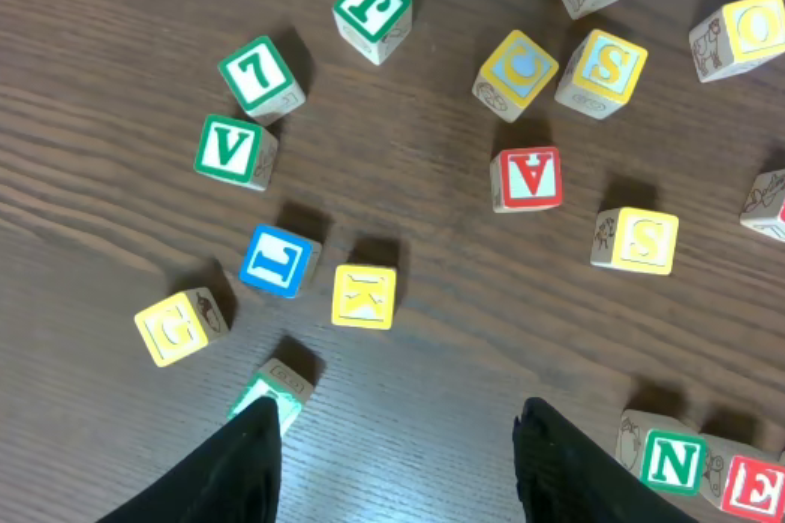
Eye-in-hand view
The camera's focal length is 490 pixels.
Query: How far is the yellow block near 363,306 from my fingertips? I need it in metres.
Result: 0.15 meters
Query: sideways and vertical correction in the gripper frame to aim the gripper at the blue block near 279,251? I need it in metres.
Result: left: 0.06 meters; down: 0.03 meters
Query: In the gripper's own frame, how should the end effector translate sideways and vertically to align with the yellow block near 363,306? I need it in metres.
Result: left: 0.02 meters; down: 0.06 meters
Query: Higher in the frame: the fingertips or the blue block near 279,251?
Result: the blue block near 279,251
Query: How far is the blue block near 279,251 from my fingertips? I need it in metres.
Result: 0.16 meters
